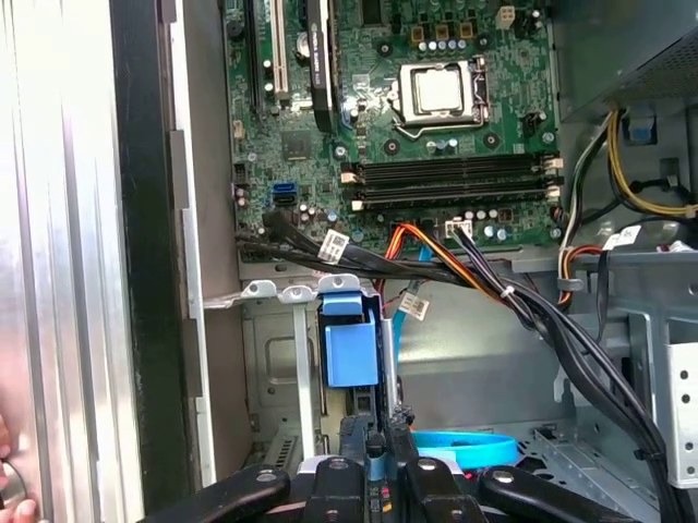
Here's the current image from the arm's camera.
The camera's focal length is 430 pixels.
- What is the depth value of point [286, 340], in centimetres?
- Roughly 33.9 centimetres.
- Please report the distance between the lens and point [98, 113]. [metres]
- Its depth is about 0.342 metres.
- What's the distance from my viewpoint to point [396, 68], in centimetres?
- About 32.6 centimetres.
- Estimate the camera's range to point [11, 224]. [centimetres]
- About 34.3 centimetres from the camera.
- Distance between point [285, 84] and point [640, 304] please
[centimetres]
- I get 27.4 centimetres.
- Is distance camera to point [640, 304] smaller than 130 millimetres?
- no
